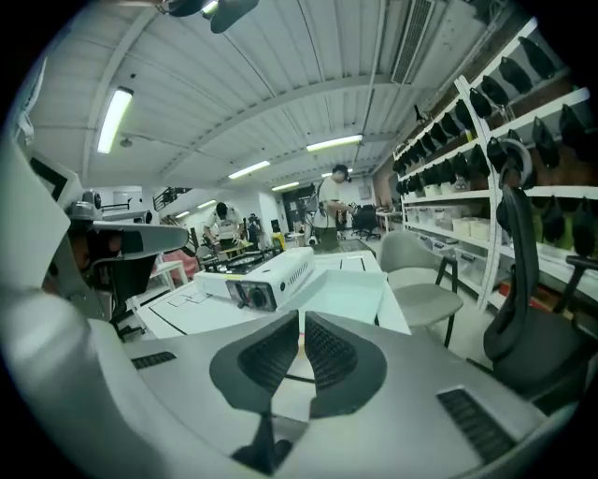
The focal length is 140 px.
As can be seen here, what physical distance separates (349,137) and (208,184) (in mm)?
4545

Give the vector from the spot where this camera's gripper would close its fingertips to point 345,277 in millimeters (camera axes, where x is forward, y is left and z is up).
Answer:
(240, -120, -39)

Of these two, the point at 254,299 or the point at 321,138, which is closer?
the point at 254,299

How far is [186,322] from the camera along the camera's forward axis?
284mm

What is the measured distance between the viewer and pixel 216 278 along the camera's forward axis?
35.1 cm

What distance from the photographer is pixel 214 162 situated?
10.348ft

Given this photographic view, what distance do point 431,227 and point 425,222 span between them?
19.6 centimetres

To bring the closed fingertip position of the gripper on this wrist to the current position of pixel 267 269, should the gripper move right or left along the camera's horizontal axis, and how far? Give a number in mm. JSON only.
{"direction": "left", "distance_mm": 77}

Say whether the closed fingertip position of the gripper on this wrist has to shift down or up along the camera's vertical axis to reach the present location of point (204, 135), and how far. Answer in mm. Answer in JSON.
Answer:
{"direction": "up", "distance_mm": 2102}

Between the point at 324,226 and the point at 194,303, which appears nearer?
the point at 194,303

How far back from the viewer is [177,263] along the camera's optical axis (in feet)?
5.349

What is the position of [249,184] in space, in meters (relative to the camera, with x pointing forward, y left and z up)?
(4.756, 1.895, 2.066)

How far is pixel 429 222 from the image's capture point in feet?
5.424

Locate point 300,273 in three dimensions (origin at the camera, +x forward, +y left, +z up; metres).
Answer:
(0.392, 0.002, -0.091)

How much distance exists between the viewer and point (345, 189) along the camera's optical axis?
4.932 metres

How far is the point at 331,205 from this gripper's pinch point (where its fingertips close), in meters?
1.688

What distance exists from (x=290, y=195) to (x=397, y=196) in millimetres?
3761

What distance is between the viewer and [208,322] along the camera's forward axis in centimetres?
28.6

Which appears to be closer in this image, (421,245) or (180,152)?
(421,245)

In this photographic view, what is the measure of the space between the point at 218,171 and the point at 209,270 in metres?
4.663

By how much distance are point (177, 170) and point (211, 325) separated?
14.760 feet

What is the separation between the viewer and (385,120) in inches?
93.81

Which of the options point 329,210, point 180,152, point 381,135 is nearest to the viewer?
point 329,210

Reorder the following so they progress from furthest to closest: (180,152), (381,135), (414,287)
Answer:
1. (381,135)
2. (180,152)
3. (414,287)

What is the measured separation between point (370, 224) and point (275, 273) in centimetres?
481.3

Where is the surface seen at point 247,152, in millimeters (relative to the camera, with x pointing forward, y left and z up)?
(3159, 1395, 2315)

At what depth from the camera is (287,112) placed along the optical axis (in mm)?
2045
